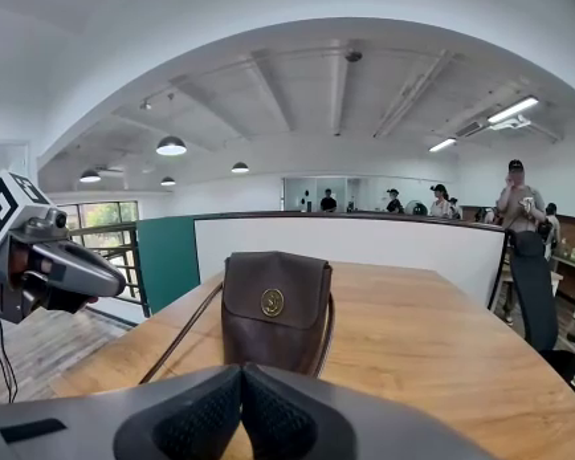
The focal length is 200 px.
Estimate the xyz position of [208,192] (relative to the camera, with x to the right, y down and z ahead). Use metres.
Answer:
(-2.564, -1.298, 6.335)

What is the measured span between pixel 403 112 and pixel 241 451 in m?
5.937

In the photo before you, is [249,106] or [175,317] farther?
[249,106]

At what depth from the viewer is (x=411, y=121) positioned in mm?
4874

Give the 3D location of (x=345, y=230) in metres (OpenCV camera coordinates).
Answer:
(0.301, -0.004, 1.059)

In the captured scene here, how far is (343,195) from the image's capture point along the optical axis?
6.443m

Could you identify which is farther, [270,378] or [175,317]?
[175,317]

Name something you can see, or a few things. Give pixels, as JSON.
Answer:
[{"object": "backpack", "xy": [277, 305]}]

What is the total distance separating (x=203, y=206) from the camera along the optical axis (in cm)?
639.3

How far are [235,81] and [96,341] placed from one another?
15.227ft

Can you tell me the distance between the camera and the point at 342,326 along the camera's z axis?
0.449m

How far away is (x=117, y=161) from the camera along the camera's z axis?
183.04 inches

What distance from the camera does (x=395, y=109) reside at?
4.428m

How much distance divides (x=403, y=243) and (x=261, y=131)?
575.1cm

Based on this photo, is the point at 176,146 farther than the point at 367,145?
No

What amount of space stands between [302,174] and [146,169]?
4899mm

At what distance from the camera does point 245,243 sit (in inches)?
45.91

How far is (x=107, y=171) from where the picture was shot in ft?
14.396
